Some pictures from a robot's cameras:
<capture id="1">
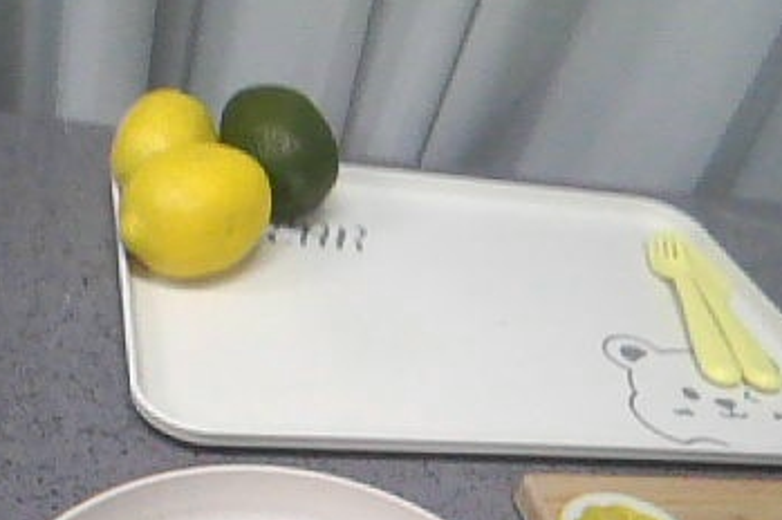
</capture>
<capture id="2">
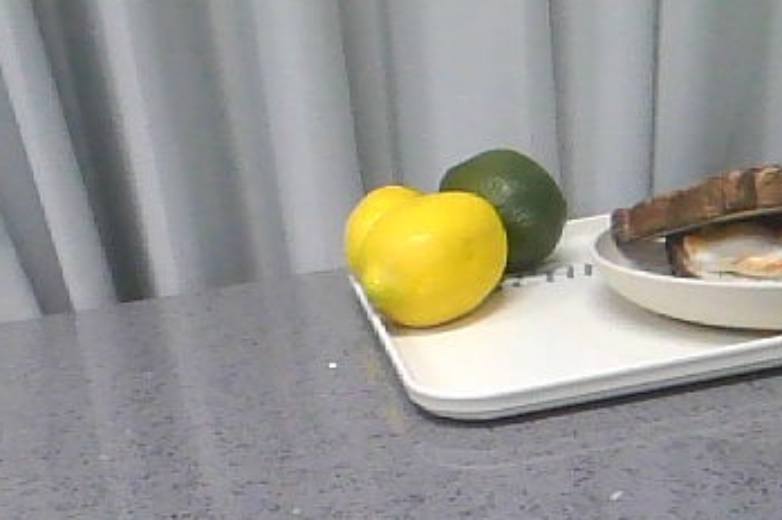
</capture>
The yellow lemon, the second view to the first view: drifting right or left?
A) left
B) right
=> A
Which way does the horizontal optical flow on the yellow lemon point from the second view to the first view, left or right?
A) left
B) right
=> A
